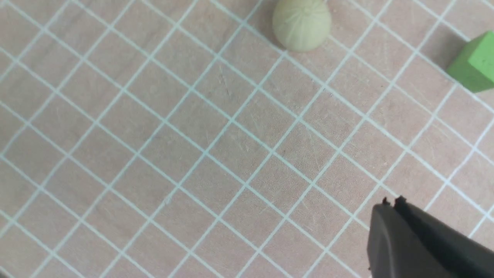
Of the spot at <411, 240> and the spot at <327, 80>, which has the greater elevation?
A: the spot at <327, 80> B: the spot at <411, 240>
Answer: B
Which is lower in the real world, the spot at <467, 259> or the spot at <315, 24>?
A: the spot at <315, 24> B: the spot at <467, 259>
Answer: A
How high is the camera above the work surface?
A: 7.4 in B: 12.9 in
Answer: B
